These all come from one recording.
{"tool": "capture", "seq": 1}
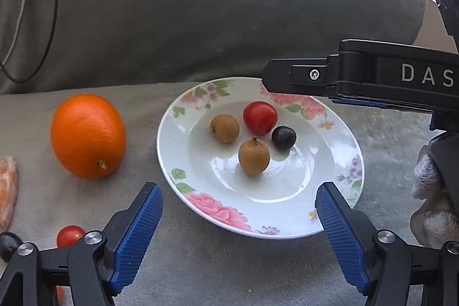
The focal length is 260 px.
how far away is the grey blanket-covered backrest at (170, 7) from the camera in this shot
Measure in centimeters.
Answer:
25.8 cm
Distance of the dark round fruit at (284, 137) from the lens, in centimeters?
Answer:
23.3 cm
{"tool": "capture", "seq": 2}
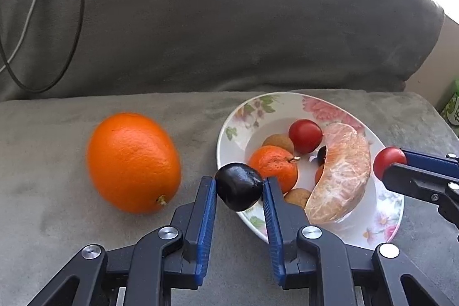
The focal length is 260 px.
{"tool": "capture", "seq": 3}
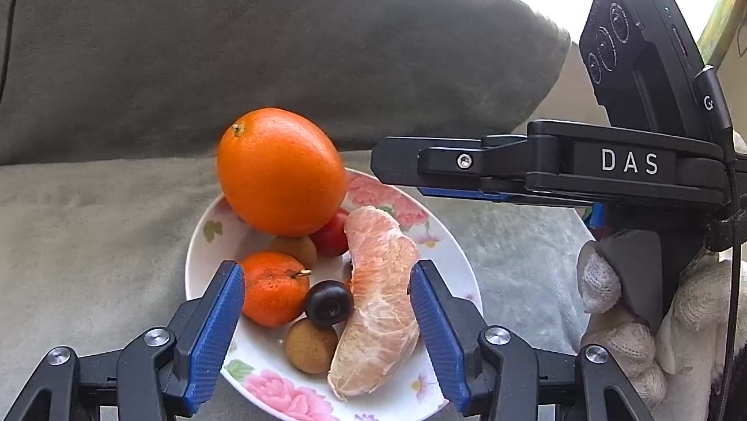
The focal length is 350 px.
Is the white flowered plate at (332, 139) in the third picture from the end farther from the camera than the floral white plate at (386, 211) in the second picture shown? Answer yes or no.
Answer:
yes
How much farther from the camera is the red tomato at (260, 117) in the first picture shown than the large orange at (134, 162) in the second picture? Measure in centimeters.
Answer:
10.1 cm
